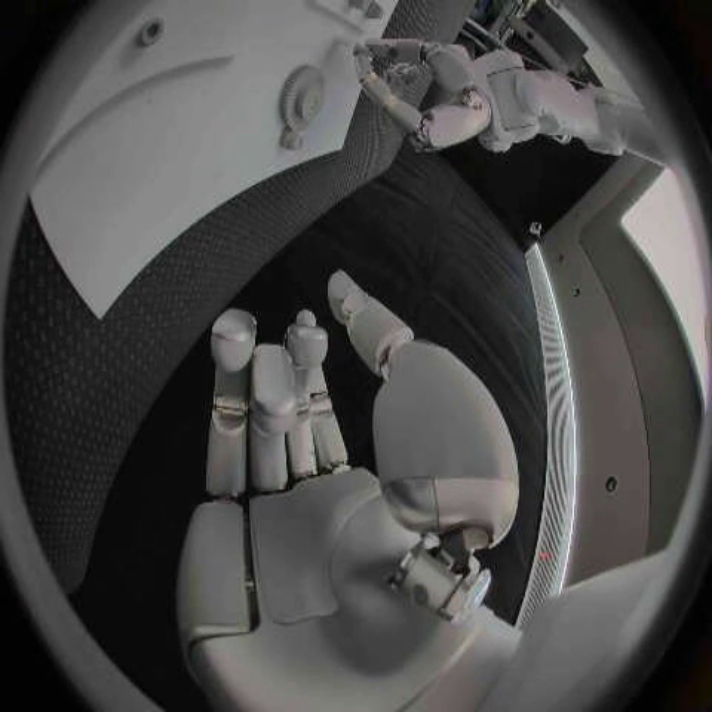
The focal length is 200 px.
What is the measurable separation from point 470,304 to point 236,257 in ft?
4.027

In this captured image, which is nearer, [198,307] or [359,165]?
[198,307]

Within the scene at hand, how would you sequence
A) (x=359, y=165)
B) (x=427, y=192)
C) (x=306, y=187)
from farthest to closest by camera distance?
(x=427, y=192) > (x=359, y=165) > (x=306, y=187)

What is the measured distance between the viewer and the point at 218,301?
23.8 centimetres

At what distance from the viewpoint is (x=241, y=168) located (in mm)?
146

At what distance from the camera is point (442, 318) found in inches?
38.27

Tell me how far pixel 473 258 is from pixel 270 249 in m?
1.447

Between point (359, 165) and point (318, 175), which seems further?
point (359, 165)

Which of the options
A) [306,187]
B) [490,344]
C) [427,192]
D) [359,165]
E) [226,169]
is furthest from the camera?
[427,192]

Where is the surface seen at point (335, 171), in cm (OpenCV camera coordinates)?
(-3.2, -28.9, 32.6)

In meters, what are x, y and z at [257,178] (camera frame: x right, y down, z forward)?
(-0.107, -0.159, 0.174)

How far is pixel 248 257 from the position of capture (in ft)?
0.823

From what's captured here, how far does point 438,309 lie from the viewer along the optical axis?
981 millimetres

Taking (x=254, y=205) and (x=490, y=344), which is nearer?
(x=254, y=205)

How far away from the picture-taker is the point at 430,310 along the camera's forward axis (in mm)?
966

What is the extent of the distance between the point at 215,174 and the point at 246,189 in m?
0.052

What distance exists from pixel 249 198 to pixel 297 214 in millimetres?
128

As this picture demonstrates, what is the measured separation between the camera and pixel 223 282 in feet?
0.747

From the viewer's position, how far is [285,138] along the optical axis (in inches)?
6.40

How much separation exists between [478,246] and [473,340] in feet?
2.469

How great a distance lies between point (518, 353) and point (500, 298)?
0.347 metres

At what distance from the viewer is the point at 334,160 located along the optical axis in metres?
0.296

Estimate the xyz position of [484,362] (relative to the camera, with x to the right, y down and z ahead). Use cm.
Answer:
(75.0, 3.6, 97.8)
